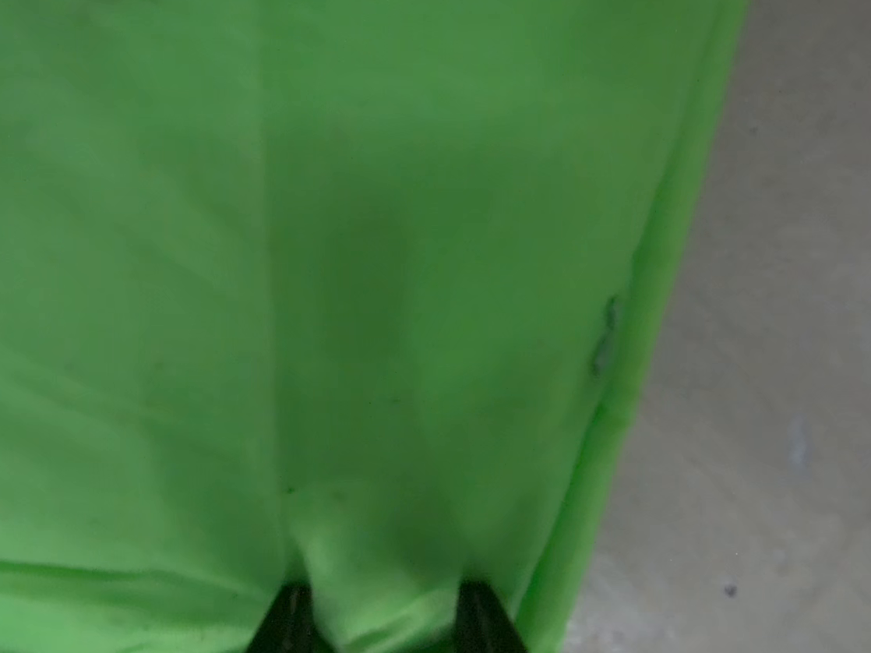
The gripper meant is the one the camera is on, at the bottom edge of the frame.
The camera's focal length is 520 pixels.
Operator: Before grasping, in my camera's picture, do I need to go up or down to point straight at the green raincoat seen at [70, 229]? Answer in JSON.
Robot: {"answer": "up"}
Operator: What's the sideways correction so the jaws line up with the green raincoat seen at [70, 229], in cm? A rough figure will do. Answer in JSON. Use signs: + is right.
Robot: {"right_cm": -5}
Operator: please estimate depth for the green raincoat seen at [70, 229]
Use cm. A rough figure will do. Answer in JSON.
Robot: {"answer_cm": 8}
